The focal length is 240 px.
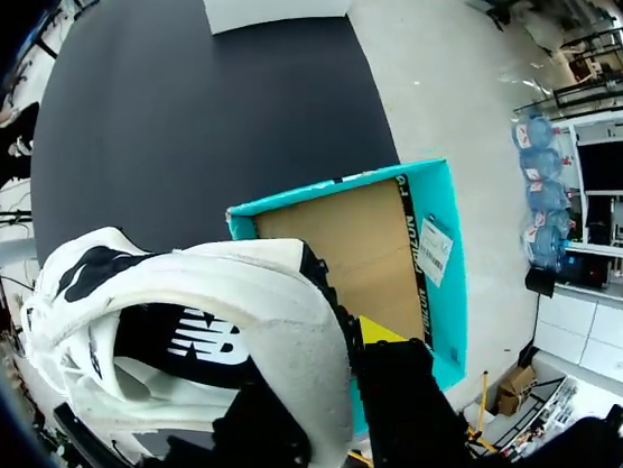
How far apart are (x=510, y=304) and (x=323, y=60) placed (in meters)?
2.346

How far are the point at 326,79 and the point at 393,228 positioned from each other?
321 mm

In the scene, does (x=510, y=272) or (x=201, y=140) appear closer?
(x=201, y=140)

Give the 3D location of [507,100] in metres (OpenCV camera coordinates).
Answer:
(1.774, -1.271, 1.355)

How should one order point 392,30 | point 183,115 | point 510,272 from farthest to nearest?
1. point 510,272
2. point 392,30
3. point 183,115

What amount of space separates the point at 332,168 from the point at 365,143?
8.4cm

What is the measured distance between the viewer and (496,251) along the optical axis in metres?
1.420

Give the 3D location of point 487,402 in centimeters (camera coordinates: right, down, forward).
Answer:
(196.9, 202.1, 162.7)

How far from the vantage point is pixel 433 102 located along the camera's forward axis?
123.4cm

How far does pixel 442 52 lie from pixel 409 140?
38.00 inches

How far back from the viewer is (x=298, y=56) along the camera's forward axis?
0.373 meters

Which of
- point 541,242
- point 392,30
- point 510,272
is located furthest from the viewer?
point 510,272

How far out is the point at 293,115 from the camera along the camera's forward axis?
0.385 meters

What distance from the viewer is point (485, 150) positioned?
1.330 metres

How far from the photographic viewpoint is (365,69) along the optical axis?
395 millimetres

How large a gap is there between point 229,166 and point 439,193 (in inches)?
13.47

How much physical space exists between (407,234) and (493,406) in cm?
325.1

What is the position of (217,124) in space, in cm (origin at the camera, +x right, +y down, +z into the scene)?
(-17.3, -19.3, 36.7)

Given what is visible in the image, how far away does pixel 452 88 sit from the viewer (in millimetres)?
1250

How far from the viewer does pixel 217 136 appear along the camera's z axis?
369 mm

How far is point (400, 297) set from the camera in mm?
441

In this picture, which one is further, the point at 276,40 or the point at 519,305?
the point at 519,305

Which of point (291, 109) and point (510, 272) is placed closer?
point (291, 109)
